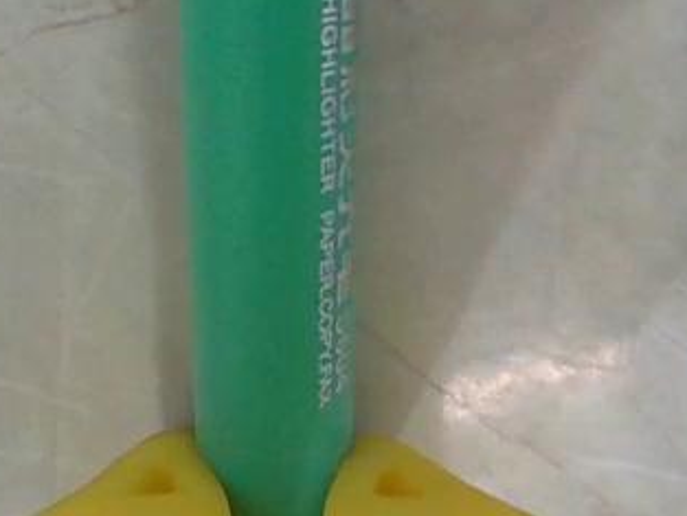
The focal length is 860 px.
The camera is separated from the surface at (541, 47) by 3in.
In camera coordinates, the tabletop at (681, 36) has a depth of 3in.
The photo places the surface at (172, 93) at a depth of 3in.
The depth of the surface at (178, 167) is 3in.
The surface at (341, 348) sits 3in from the camera.
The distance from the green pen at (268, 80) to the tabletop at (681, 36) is 2in.
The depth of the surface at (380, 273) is 4in.
